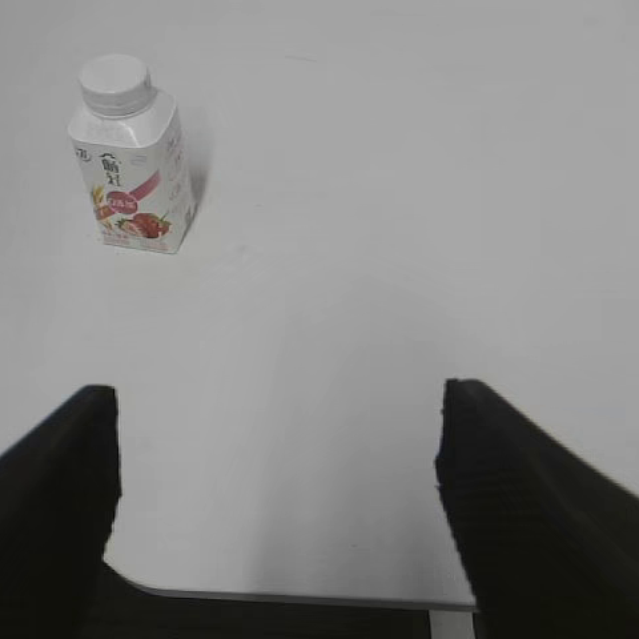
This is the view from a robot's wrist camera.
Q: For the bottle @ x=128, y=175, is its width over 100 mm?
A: No.
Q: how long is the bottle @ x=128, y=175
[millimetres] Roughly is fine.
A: 129 mm.
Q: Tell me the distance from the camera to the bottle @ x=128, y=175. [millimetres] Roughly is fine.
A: 385 mm.
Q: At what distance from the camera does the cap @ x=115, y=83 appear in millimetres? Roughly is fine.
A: 360 mm.
